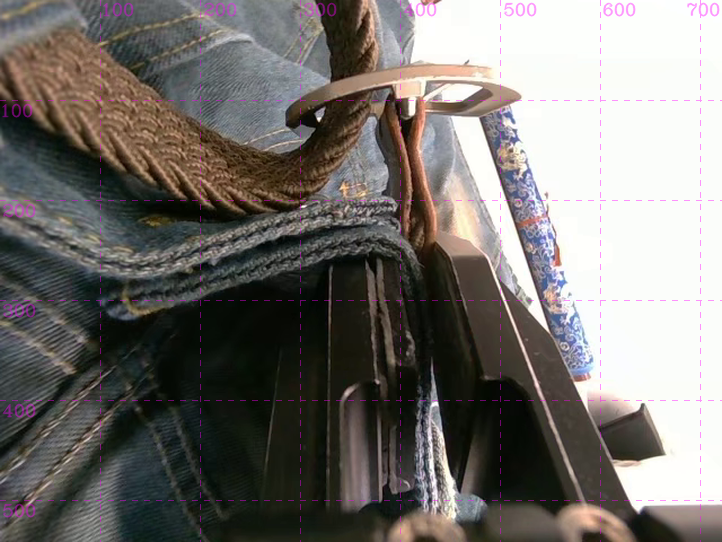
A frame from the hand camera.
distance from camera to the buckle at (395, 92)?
Roughly 8.2 cm.
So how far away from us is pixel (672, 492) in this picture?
58.9 cm or so.
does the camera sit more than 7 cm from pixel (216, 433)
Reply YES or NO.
YES
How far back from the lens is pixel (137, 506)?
The camera is 8.3 cm from pixel (137, 506).
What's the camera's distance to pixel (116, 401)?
About 8.4 cm.
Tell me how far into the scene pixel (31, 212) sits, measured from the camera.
About 6.4 cm from the camera.
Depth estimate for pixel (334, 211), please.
That's 7.8 cm.
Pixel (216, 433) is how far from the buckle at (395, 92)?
I'd say 7.8 cm.
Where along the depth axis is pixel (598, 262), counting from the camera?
70.5 cm or so.
